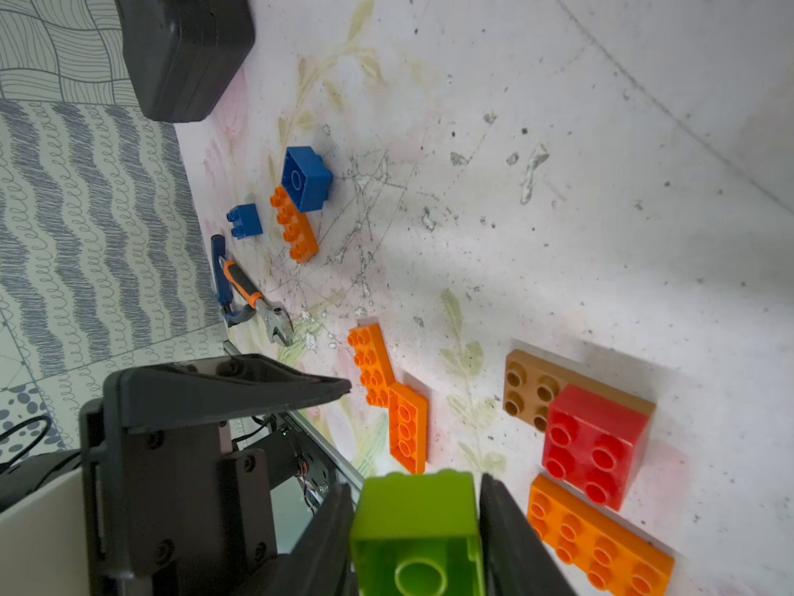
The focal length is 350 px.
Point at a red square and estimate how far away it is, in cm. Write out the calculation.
Location: (594, 433)
Edges: (573, 486), (609, 400)
Apparent size = √((609 - 573)² + (486 - 400)²) = 93 px
True size ≈ 3.6 cm
Distance from the camera = focal length · true size / apparent size = 350 · 3.6 / 93 = 13.5 cm
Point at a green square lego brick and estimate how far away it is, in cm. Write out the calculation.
Location: (415, 526)
Edges: (351, 552), (480, 544)
Apparent size = √((480 - 351)² + (552 - 544)²) = 129 px
True size ≈ 3.0 cm
Distance from the camera = focal length · true size / apparent size = 350 · 3.0 / 129 = 8.1 cm
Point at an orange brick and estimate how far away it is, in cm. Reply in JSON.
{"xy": [625, 567], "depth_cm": 15.9}
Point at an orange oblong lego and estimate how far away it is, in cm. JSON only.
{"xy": [299, 235], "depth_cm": 30.5}
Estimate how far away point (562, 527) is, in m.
0.177
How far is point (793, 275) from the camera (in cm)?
10.2
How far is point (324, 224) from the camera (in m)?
0.287
